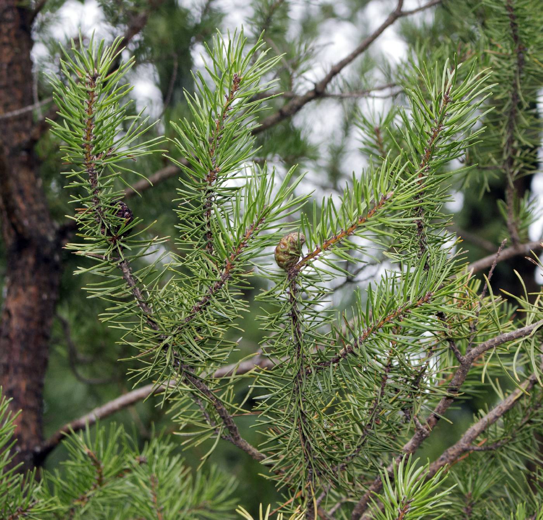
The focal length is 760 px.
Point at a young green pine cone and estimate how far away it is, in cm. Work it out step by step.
Location: (289, 250)
Edge pixels: (281, 268), (298, 233)
Size in the image = √((298 − 281)² + (268 − 233)²) = 39 px
Actual size ≈ 3.3 cm
Depth = focal length × actual size / size in the image = 760 × 3.3 / 39 = 64.3 cm
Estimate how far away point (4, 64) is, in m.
1.398
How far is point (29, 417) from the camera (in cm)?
127.4
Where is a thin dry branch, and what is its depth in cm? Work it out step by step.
Location: (138, 397)
Edge pixels: (34, 449), (264, 356)
Size in the image = √((264 − 34)² + (449 − 356)²) = 248 px
Actual size ≈ 41.3 cm
Depth = focal length × actual size / size in the image = 760 × 41.3 / 248 = 126.6 cm
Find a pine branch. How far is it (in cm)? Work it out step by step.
Location: (299, 389)
Edge pixels: (290, 277), (312, 518)
Size in the image = √((312 − 290)² + (518 − 277)²) = 242 px
Actual size ≈ 22.7 cm
Depth = focal length × actual size / size in the image = 760 × 22.7 / 242 = 71.3 cm
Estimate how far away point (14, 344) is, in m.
1.300
